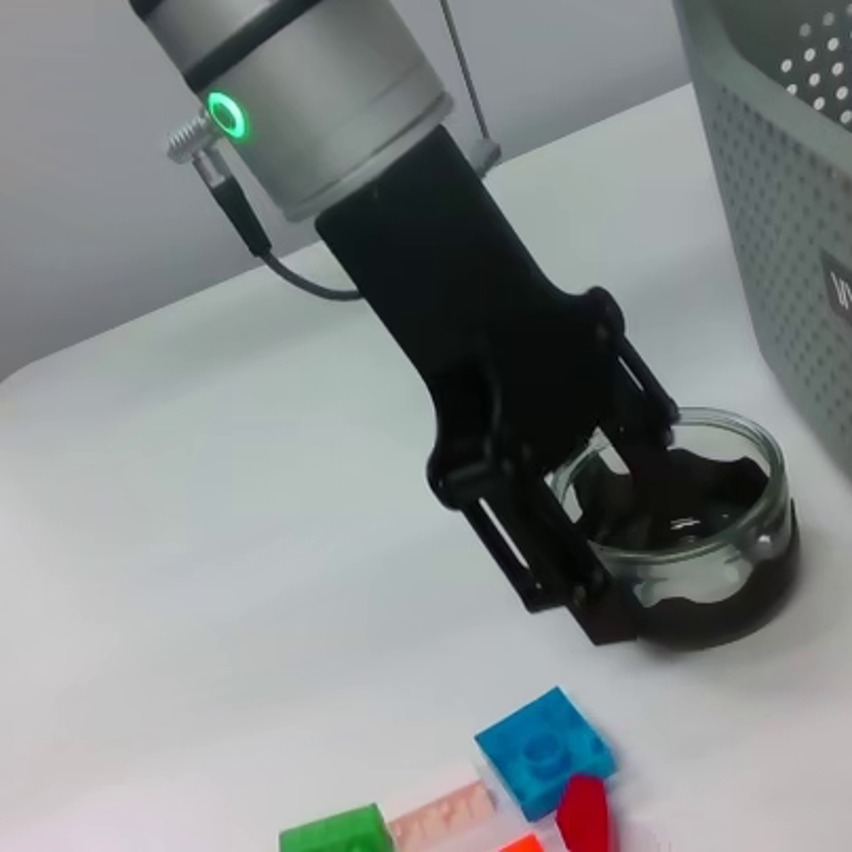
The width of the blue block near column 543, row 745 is 30 millimeters.
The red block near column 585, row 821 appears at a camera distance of 358 millimeters.
